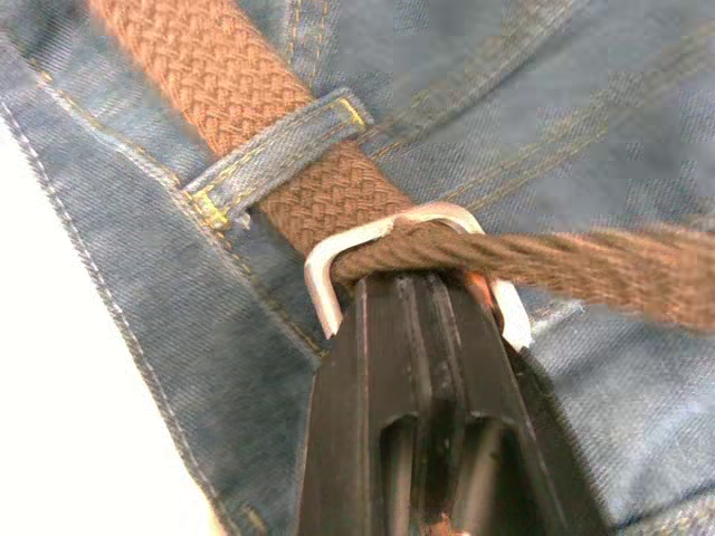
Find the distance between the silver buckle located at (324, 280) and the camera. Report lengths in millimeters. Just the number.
89
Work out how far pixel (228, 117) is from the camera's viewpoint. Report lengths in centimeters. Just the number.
11.0
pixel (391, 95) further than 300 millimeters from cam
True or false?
false
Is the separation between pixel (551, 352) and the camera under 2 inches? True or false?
false
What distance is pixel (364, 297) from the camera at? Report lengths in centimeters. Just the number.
7.1
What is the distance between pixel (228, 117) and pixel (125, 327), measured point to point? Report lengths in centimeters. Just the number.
5.8
